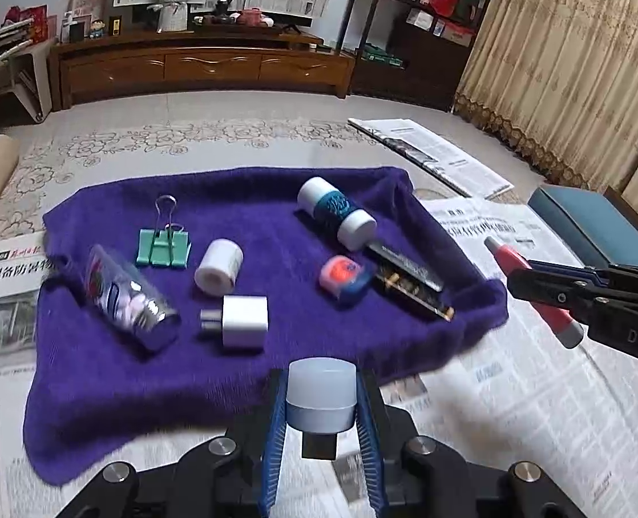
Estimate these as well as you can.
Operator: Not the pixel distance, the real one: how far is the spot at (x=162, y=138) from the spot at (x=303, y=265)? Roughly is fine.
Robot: Roughly 301 millimeters in a straight line.
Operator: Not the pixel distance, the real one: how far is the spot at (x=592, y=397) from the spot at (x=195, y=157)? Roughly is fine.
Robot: Roughly 523 millimeters in a straight line.
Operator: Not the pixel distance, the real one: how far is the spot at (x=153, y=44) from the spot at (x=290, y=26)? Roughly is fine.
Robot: Roughly 837 millimeters in a straight line.
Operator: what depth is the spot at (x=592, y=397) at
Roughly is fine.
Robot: Looks like 253 millimeters.
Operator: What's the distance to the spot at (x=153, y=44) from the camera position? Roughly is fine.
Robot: That's 1517 millimeters.
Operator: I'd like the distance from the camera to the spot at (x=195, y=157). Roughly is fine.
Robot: Roughly 404 millimeters from the viewpoint.
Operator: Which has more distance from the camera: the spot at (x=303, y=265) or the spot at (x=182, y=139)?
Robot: I think the spot at (x=182, y=139).
